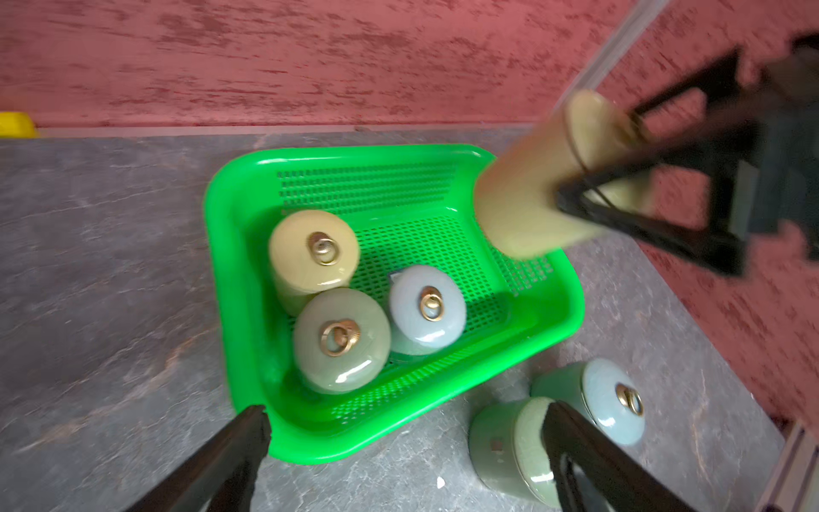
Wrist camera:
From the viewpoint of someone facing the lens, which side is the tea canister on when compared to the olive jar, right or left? left
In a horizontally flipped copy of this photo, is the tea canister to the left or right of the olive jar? left
